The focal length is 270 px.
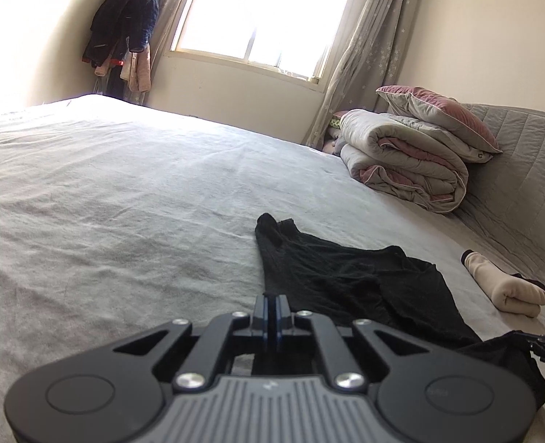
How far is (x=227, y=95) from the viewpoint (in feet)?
7.243

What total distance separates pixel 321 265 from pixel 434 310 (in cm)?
16.3

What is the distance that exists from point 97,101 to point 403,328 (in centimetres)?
146.4

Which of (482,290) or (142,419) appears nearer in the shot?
(142,419)

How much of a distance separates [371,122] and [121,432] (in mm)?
1110

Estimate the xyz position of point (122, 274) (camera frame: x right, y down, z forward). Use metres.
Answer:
(-0.129, 0.044, 0.206)

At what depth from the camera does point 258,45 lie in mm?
2144

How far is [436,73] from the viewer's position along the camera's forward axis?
5.097 ft

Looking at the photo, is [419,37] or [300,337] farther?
[419,37]

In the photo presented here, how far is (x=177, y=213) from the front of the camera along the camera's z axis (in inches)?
13.13

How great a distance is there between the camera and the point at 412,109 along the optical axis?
106.6cm

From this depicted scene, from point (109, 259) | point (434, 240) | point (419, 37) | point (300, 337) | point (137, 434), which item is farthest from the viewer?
point (419, 37)

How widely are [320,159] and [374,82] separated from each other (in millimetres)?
1564

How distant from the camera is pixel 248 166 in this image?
2.168 feet

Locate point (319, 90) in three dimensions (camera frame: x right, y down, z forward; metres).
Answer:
(0.420, -1.176, 2.218)

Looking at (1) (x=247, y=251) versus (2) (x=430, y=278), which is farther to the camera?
(2) (x=430, y=278)

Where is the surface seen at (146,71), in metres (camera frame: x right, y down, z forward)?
(-1.070, -1.301, 1.904)

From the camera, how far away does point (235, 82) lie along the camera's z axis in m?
2.171

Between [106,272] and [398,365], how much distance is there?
225 mm

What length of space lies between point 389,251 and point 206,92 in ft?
7.442

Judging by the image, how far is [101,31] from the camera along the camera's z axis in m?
1.428

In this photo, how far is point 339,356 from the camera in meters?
0.070

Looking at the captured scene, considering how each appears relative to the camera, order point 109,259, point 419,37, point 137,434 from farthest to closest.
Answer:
point 419,37, point 109,259, point 137,434
